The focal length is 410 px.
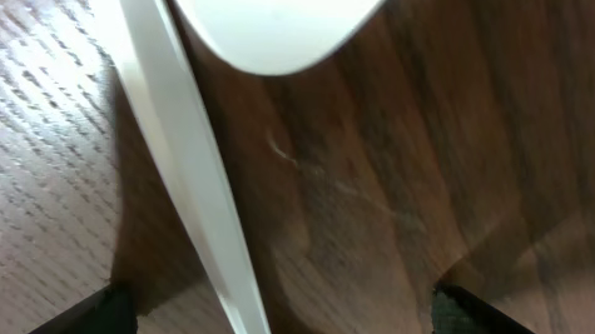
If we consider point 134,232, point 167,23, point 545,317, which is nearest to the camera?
point 167,23

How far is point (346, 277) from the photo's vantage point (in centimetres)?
9.5

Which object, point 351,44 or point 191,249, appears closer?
point 351,44

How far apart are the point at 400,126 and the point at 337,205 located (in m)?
0.020

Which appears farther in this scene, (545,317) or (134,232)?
(545,317)

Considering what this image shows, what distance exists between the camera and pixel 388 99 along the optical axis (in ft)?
0.232

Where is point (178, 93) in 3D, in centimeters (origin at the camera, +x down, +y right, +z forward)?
(-1.3, -2.0, 6.8)

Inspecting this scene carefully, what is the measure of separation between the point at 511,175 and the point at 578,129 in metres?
0.014

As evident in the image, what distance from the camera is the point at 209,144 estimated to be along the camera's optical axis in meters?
0.074

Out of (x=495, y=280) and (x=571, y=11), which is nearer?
(x=571, y=11)

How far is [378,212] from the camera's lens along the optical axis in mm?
84

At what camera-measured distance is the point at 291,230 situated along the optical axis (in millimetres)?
86

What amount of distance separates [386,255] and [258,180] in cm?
3.5

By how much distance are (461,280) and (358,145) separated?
0.046 metres

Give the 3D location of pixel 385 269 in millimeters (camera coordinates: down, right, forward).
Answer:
(24, 20, 95)

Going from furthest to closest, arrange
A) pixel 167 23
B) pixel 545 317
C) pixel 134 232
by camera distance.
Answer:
pixel 545 317 → pixel 134 232 → pixel 167 23

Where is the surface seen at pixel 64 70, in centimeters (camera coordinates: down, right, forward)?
(-1.6, -3.9, 6.5)

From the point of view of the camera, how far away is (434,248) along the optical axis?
0.091m

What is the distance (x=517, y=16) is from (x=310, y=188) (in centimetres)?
4.5

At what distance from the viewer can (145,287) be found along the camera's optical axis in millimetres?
94

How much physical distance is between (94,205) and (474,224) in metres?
0.079

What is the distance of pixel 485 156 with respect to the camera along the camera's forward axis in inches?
3.09

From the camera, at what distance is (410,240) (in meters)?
0.089
